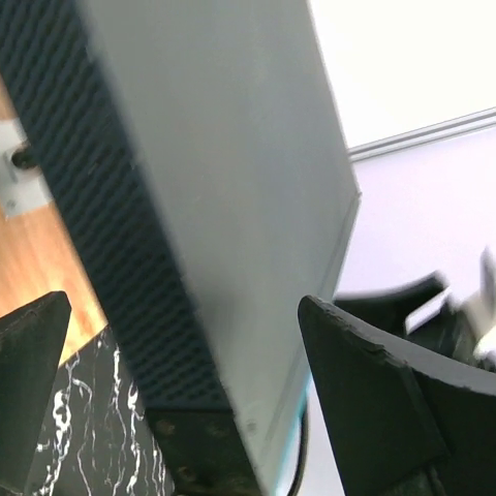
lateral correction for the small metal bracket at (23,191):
Left.
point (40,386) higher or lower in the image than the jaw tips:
Lower.
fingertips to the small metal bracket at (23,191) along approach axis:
25.5 cm.
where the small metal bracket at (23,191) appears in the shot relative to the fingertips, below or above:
Above.
